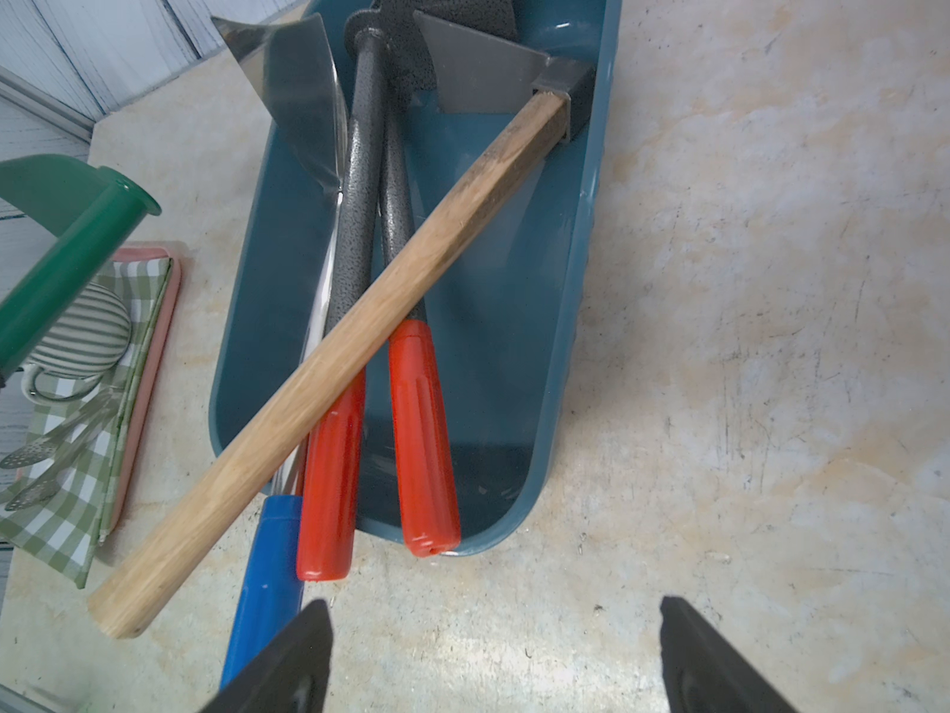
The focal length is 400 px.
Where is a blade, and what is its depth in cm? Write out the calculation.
Position in the image: (282, 55)
Edges: (267, 109), (335, 67)
Span in the image = sqrt((335 - 267)^2 + (109 - 67)^2) = 80 px
Physical span ≈ 4.9 cm
Distance = focal length * physical span / span in the image = 400 * 4.9 / 80 = 24.5 cm
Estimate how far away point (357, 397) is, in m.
0.20
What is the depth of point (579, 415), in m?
0.25
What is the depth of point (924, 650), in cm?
17.2
